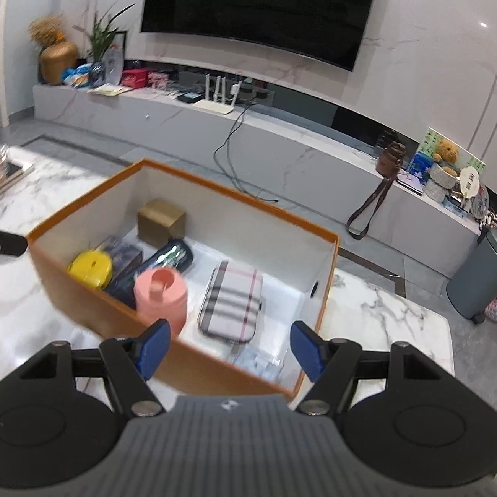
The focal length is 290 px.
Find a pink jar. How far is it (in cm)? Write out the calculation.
Location: (160, 289)
Endpoints: (135, 302), (187, 302)
Size in pixels = 187 - 135 = 52 px
True size ≈ 5.2 cm
Distance = focal length · true size / size in pixels = 290 · 5.2 / 52 = 29.0 cm
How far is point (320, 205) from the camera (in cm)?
130.0
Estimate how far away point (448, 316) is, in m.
0.98
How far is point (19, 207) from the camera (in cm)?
42.7
